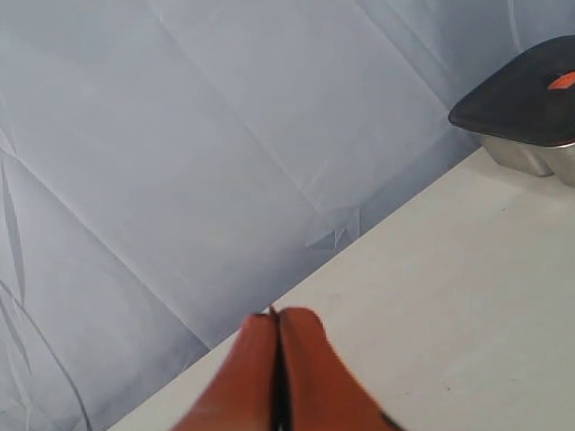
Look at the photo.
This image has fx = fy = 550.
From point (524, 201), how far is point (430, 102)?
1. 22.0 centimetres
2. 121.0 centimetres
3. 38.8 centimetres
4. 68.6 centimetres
1

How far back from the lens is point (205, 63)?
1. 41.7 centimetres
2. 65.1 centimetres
2

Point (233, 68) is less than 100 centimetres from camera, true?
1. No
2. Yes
2

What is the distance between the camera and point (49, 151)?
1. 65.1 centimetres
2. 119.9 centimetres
1

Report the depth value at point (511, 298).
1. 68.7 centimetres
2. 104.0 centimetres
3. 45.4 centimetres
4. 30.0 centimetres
3

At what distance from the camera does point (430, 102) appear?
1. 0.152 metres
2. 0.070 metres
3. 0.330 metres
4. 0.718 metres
4

